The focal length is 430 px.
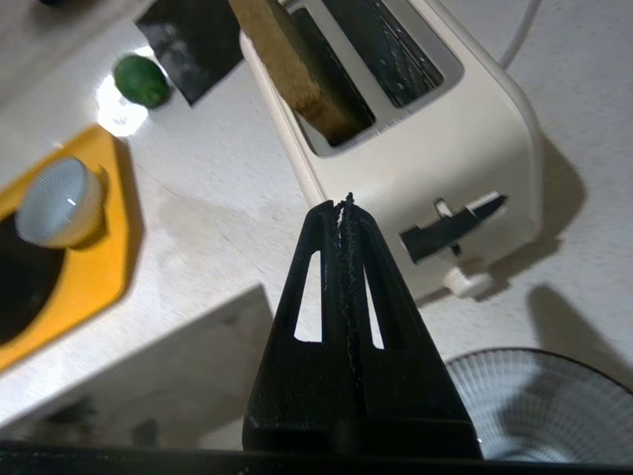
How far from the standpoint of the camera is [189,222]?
0.488 meters

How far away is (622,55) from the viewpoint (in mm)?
369

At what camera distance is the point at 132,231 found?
0.521 metres

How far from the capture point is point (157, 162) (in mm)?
548

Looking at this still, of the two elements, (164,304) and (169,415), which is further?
(164,304)

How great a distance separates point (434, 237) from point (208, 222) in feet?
1.043

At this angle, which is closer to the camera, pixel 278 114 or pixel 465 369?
pixel 278 114

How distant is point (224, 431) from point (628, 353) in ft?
1.066

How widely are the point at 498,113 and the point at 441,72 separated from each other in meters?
0.042

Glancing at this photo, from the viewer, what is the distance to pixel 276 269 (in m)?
0.420

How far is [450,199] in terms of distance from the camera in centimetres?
22.4

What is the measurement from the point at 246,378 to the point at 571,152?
0.341 m

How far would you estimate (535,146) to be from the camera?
0.217 m

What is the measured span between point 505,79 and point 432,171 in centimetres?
5.7

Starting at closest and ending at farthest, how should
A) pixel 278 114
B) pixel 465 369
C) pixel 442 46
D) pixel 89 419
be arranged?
pixel 442 46
pixel 278 114
pixel 465 369
pixel 89 419

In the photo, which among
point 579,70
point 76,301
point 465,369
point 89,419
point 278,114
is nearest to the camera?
point 278,114

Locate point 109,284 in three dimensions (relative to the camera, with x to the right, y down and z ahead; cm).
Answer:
(-24.8, 5.6, 50.0)

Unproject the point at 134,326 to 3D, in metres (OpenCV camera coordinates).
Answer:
(-0.202, 0.099, 0.464)

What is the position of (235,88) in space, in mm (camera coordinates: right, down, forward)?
(-105, -192, 544)

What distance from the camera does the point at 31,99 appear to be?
747 millimetres

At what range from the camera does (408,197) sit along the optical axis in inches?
8.69

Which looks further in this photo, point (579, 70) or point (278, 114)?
point (579, 70)

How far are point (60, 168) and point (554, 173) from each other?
551 millimetres
